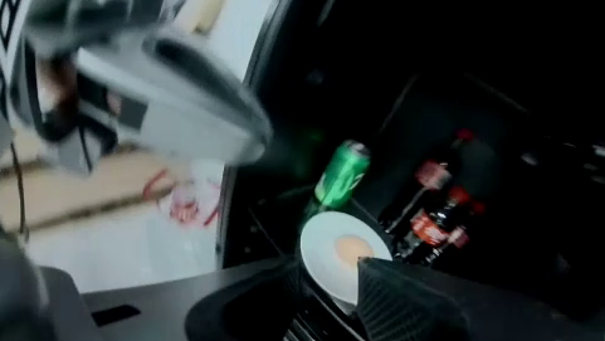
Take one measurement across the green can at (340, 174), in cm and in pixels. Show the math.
Actual size ≈ 6.3 cm
Edges: (326, 166), (357, 184)
Size in pixels = √((357 - 326)² + (184 - 166)²) = 36 px
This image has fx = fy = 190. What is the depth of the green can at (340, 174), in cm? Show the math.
Distance from the camera = focal length · actual size / size in pixels = 190 · 6.3 / 36 = 33.2 cm
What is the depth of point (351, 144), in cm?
32.0
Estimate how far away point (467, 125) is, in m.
0.324
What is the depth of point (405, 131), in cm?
40.2
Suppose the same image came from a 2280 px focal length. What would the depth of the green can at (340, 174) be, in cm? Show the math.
Distance from the camera = focal length · actual size / size in pixels = 2280 · 6.3 / 36 = 399.0 cm
